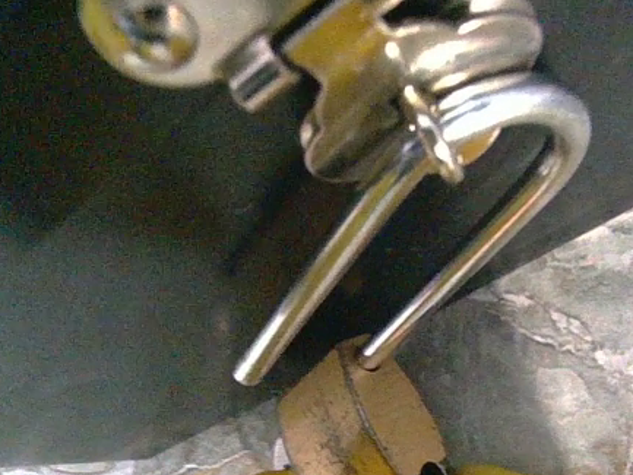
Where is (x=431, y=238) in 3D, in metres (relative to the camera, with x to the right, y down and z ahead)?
(0.016, 0.000, 0.076)

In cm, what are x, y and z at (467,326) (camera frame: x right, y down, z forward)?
(2.7, 1.6, 10.1)

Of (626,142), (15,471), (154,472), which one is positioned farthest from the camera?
(15,471)

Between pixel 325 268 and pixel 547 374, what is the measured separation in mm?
51

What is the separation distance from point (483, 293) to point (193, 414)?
0.206 ft

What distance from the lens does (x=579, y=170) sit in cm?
7.2

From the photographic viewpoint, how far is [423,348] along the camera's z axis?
0.344 ft

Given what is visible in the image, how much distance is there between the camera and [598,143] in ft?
0.221

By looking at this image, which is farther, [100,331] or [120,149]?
[100,331]

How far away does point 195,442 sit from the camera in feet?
0.439

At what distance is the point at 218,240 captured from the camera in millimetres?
62

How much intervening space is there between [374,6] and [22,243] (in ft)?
0.121

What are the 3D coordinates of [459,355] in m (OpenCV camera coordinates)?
(0.026, 0.021, 0.100)

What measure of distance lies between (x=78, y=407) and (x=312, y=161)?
67 millimetres

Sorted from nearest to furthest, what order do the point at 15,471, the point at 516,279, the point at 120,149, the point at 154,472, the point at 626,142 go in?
1. the point at 120,149
2. the point at 626,142
3. the point at 516,279
4. the point at 154,472
5. the point at 15,471

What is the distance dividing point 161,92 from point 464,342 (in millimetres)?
75

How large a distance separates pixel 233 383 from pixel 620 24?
0.085 metres

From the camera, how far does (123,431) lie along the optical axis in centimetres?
11.4

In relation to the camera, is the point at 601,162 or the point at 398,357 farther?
the point at 398,357

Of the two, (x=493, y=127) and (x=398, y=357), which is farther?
(x=398, y=357)

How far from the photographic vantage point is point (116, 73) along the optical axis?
4.0cm

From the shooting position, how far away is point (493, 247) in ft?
0.226

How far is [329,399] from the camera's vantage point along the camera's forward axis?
0.090 meters
